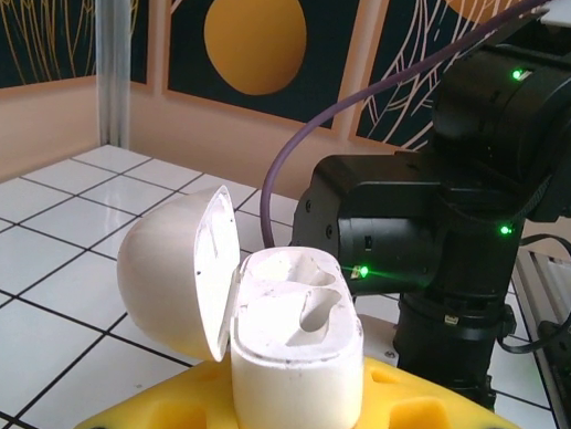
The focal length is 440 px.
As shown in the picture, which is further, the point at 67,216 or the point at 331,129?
the point at 331,129

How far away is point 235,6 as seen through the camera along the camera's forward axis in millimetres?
702

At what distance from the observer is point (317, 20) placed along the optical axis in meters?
0.674

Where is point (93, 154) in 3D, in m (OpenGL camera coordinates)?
(-0.327, 0.102, -0.740)

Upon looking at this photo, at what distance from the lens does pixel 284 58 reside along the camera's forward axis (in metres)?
0.710

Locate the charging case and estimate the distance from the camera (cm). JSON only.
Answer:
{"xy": [295, 365], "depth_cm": 5.8}

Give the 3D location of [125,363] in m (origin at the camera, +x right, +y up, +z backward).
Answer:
(-0.133, -0.124, -0.359)

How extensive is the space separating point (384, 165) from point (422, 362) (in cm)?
12.0

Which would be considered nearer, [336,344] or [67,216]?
[336,344]

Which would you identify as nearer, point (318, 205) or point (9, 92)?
point (318, 205)

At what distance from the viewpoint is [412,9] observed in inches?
24.86

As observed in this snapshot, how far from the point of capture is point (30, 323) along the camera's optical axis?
0.379 metres

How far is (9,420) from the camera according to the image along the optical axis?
0.973 ft

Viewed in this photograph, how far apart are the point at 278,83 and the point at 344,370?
0.710 m

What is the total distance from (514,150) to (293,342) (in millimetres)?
172

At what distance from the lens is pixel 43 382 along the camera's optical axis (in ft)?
1.079

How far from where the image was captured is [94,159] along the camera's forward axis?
0.722m
